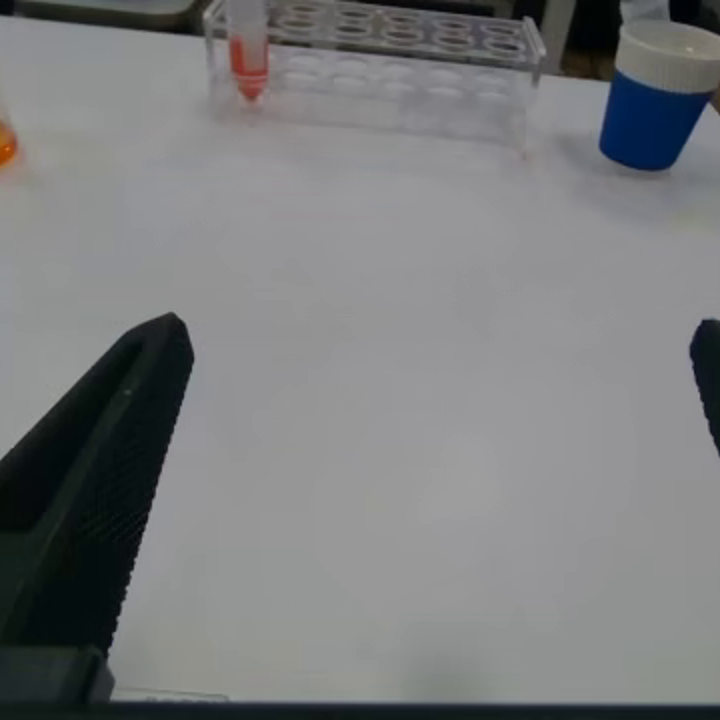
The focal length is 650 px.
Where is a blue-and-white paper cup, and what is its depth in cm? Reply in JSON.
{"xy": [675, 59], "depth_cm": 41.6}
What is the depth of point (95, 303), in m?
0.34
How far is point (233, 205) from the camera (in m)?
0.41
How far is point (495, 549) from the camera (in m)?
0.26
